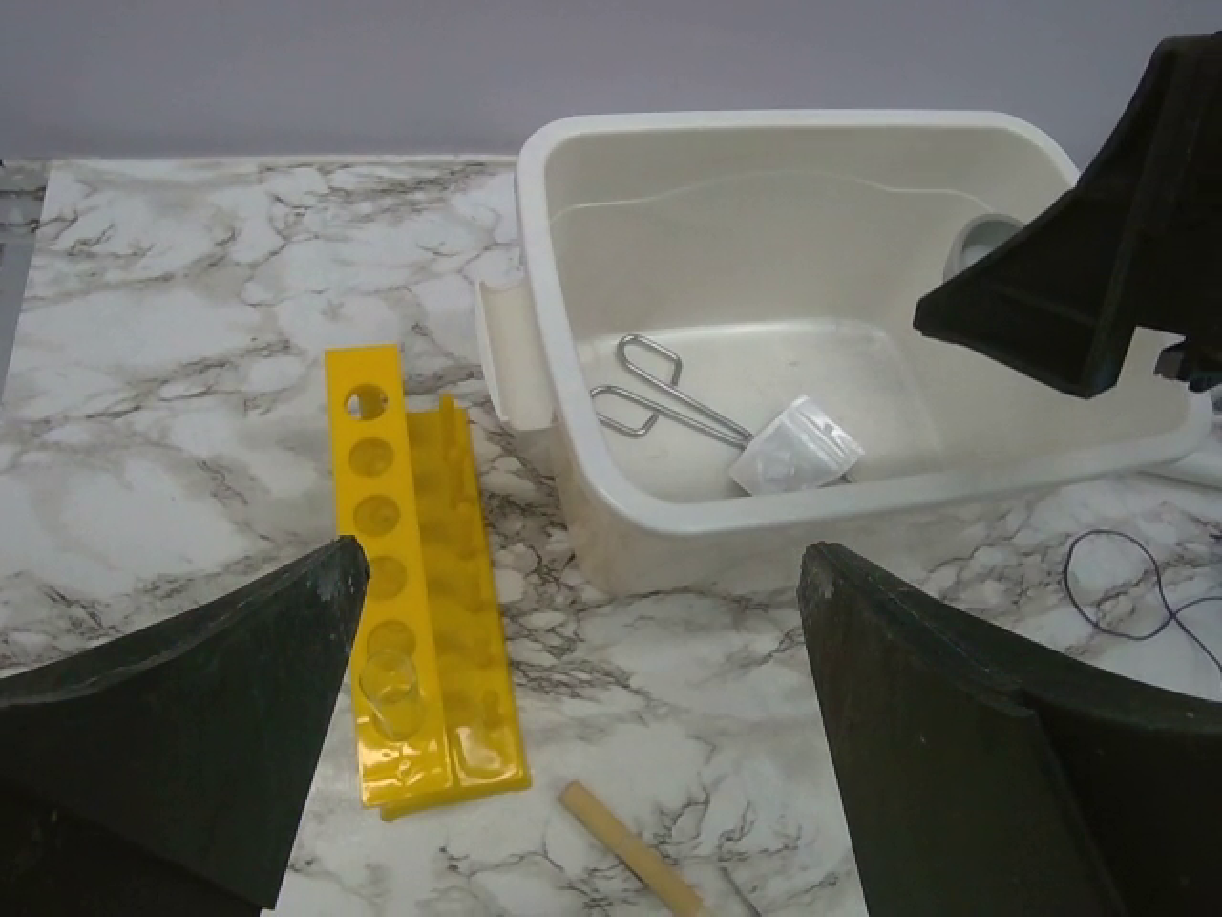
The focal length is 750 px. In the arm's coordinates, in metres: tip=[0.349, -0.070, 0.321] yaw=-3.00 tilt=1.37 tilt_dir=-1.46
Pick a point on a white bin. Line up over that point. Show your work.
White bin: at (774, 243)
Going straight down, the gripper lands at: (508, 751)
Offset right in the picture ≈ 0.148 m
Offset up in the picture ≈ 0.307 m
Picture right, in the arm's axes = (cos(yaw), sin(yaw)) = (cos(-3.00), sin(-3.00)) = (-0.990, -0.141)
Picture up, in the arm's axes = (-sin(yaw), cos(yaw)) = (0.141, -0.990)
Move = offset right × picture right + offset up × picture up = 0.148 × (-0.990, -0.141) + 0.307 × (0.141, -0.990) = (-0.103, -0.325) m
Target = tip + move = (0.349, -0.070) + (-0.103, -0.325) = (0.246, -0.395) m
Length of the move = √((-0.103)² + (-0.325)²) = 0.341 m
Lined up already (within 0.02 m)? 0.341 ≥ 0.02, so no
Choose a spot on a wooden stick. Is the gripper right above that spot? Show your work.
Wooden stick: at (579, 801)
Going straight down, the gripper lands at: (508, 751)
Offset right in the picture ≈ 0.039 m
Offset up in the picture ≈ -0.024 m
Picture right, in the arm's axes = (cos(yaw), sin(yaw)) = (cos(-3.00), sin(-3.00)) = (-0.990, -0.141)
Picture up, in the arm's axes = (-sin(yaw), cos(yaw)) = (0.141, -0.990)
Move = offset right × picture right + offset up × picture up = 0.039 × (-0.990, -0.141) + (-0.024) × (0.141, -0.990) = (-0.042, 0.018) m
Target = tip + move = (0.349, -0.070) + (-0.042, 0.018) = (0.307, -0.052) m
Length of the move = √((-0.042)² + 0.018²) = 0.046 m
Lined up (within 0.02 m)? 0.046 ≥ 0.02, so no
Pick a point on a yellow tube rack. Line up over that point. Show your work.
Yellow tube rack: at (440, 736)
Going straight down, the gripper lands at: (508, 751)
Offset right in the picture ≈ -0.034 m
Offset up in the picture ≈ -0.003 m
Picture right, in the arm's axes = (cos(yaw), sin(yaw)) = (cos(-3.00), sin(-3.00)) = (-0.990, -0.141)
Picture up, in the arm's axes = (-sin(yaw), cos(yaw)) = (0.141, -0.990)
Move = offset right × picture right + offset up × picture up = -0.034 × (-0.990, -0.141) + (-0.003) × (0.141, -0.990) = (0.033, 0.008) m
Target = tip + move = (0.349, -0.070) + (0.033, 0.008) = (0.382, -0.062) m
Length of the move = √(0.033² + 0.008²) = 0.034 m
Lined up already (within 0.02 m)? 0.034 ≥ 0.02, so no
